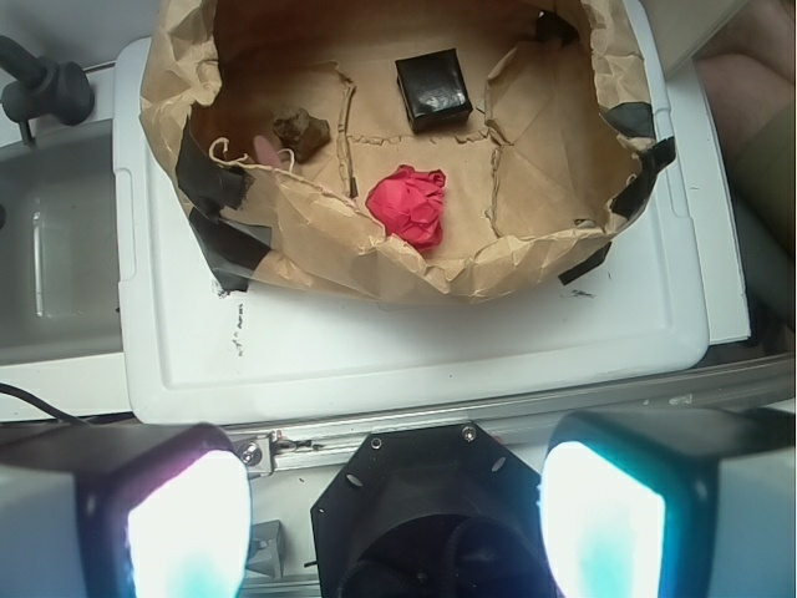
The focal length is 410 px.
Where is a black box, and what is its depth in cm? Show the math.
Pixel: (433, 90)
Opposite edges: (423, 55), (444, 127)
Size in the image = sqrt((444 - 423)^2 + (127 - 55)^2) = 75 px
True size: about 4.9 cm
Depth = focal length * true size / size in the image = 410 * 4.9 / 75 = 26.8 cm
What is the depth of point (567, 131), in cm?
27.9
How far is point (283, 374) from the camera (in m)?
0.280
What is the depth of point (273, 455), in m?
0.274
